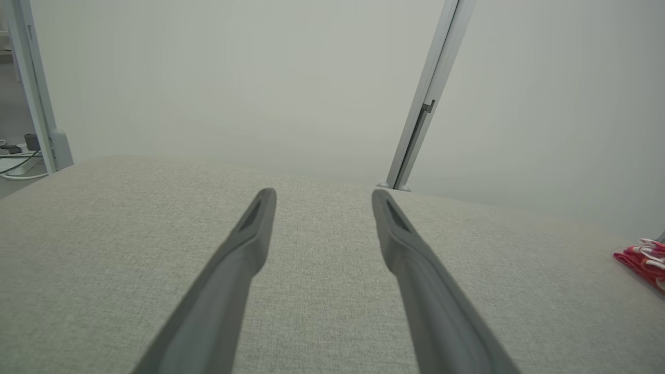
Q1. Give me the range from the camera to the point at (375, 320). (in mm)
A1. 217

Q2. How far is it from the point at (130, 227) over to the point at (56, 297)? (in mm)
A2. 90

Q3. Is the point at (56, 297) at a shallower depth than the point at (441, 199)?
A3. yep

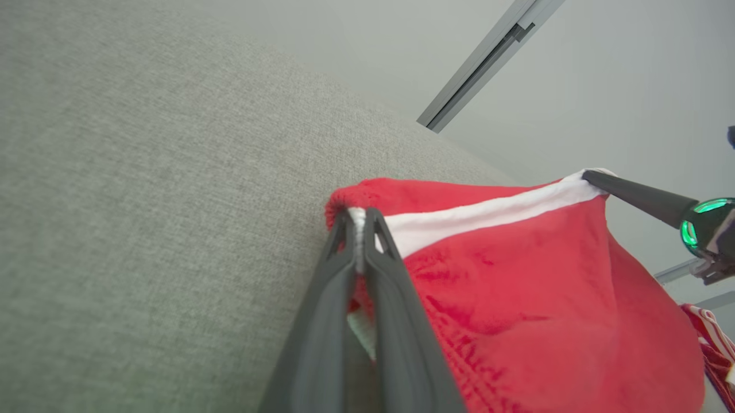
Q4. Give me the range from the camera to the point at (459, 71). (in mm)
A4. 538

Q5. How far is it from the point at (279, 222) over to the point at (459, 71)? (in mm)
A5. 534

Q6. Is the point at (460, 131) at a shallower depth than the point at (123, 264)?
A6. nope

